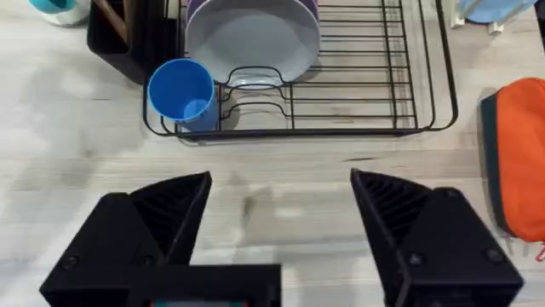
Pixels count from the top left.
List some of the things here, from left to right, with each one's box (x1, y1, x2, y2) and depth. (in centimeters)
- black utensil holder: [87, 0, 164, 84]; 37.5 cm
- brown wooden utensil: [95, 0, 129, 44]; 39.0 cm
- black wire dish rack: [143, 0, 458, 142]; 50.7 cm
- blue plastic cup: [147, 59, 219, 131]; 42.2 cm
- white and purple bowl: [186, 0, 320, 89]; 42.5 cm
- white wooden stand: [450, 0, 525, 35]; 51.4 cm
- orange pouch: [489, 78, 545, 241]; 43.9 cm

